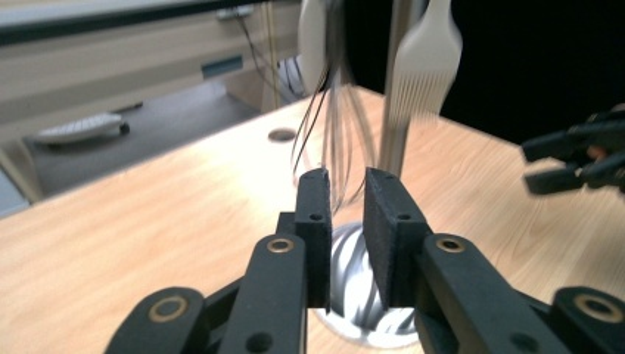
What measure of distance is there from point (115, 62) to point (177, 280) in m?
1.200

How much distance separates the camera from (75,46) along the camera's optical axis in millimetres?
1107

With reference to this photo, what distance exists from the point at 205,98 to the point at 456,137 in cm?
185.7

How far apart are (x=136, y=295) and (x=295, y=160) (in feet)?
0.893

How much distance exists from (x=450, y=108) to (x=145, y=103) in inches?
70.53

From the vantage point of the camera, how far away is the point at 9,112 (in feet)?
3.536

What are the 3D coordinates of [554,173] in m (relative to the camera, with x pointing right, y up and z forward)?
(0.210, 0.003, 0.275)

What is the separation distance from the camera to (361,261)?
0.331 m

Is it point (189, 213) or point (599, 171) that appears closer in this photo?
point (599, 171)

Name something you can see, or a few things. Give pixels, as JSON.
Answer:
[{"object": "whisk wires", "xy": [330, 126]}]

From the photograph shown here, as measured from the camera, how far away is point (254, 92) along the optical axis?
185.1cm

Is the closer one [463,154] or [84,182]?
[463,154]

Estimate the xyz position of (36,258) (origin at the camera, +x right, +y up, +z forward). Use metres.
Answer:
(-0.310, -0.091, 0.355)

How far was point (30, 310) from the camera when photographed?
1.004 feet

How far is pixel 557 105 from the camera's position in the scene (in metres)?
1.005

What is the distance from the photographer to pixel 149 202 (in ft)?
1.394

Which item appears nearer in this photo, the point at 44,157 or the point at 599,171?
the point at 599,171

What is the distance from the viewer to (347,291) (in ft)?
1.003
